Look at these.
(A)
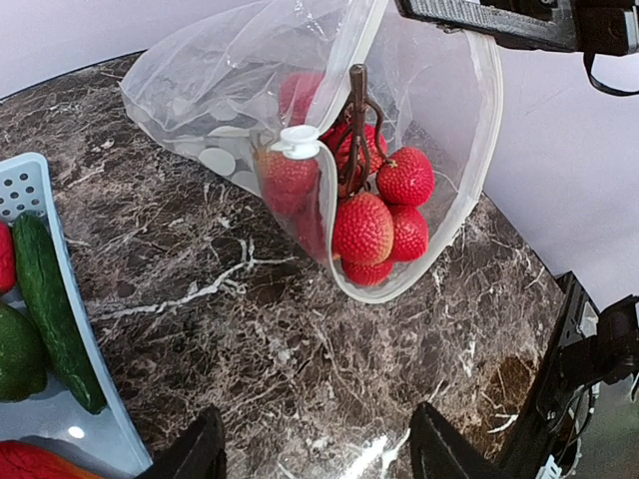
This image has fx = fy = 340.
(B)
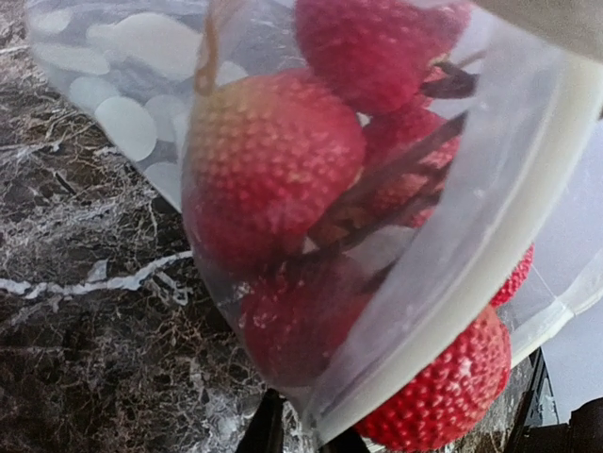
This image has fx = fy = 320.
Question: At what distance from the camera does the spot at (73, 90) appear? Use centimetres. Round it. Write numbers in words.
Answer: fifteen centimetres

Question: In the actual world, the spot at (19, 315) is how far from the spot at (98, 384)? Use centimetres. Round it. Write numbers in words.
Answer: five centimetres

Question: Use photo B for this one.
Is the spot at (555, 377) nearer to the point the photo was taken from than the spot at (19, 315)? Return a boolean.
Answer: false

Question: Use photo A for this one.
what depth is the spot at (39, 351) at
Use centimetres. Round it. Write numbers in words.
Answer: eighteen centimetres

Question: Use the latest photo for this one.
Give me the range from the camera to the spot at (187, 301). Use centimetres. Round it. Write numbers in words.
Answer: fifteen centimetres

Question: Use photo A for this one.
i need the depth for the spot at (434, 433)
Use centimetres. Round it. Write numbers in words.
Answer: seven centimetres

